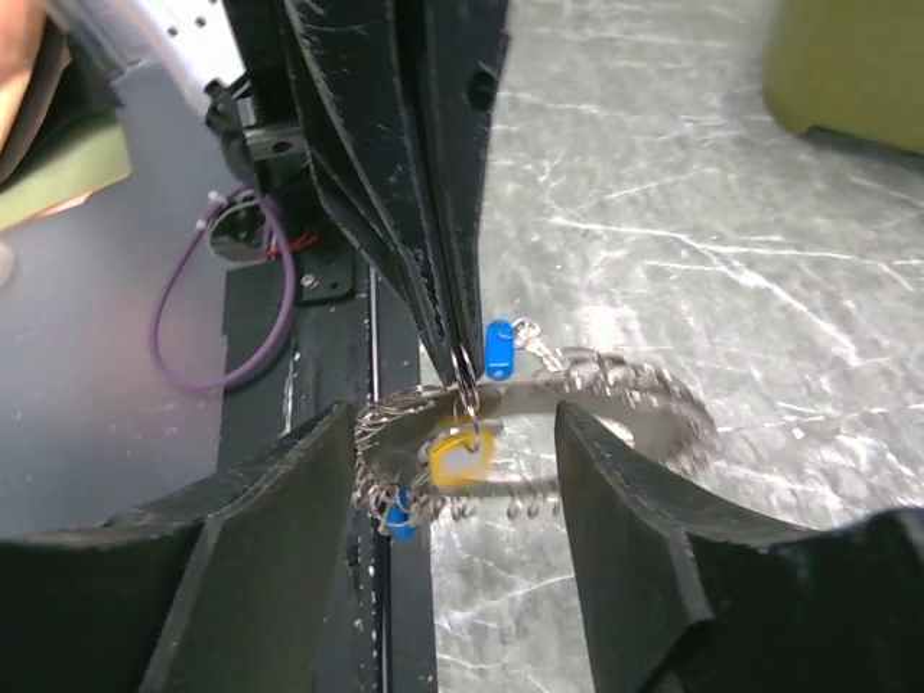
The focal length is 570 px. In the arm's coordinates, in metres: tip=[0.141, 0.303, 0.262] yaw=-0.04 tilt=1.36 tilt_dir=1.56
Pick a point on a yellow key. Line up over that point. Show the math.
Yellow key: pixel (456, 465)
Going straight down, the gripper lands at: (470, 450)
Error right in the image ≈ -0.006 m
Error up in the image ≈ -0.003 m
Image right, in the arm's axes = (cos(yaw), sin(yaw)) = (cos(-0.04), sin(-0.04)) = (0.999, -0.040)
Image up, in the arm's axes = (-sin(yaw), cos(yaw)) = (0.040, 0.999)
Move = error right × image right + error up × image up = -0.006 × (0.999, -0.040) + (-0.003) × (0.040, 0.999) = (-0.006, -0.003) m
Goal = tip + move = (0.141, 0.303) + (-0.006, -0.003) = (0.135, 0.300) m
Distance to move = √((-0.006)² + (-0.003)²) = 0.007 m
Lined up already (within 0.02 m)? 0.007 < 0.02, so yes
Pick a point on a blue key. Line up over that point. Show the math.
Blue key: pixel (498, 338)
Going straight down, the gripper lands at: (470, 450)
Error right in the image ≈ -0.010 m (as if seen from straight overhead; perspective puts the point's pixel right of the landing spot)
Error up in the image ≈ 0.151 m
Image right, in the arm's axes = (cos(yaw), sin(yaw)) = (cos(-0.04), sin(-0.04)) = (0.999, -0.040)
Image up, in the arm's axes = (-sin(yaw), cos(yaw)) = (0.040, 0.999)
Move = error right × image right + error up × image up = -0.010 × (0.999, -0.040) + 0.151 × (0.040, 0.999) = (-0.004, 0.151) m
Goal = tip + move = (0.141, 0.303) + (-0.004, 0.151) = (0.137, 0.454) m
Distance to move = √((-0.004)² + 0.151²) = 0.151 m
Lined up already (within 0.02 m)? 0.151 ≥ 0.02, so no
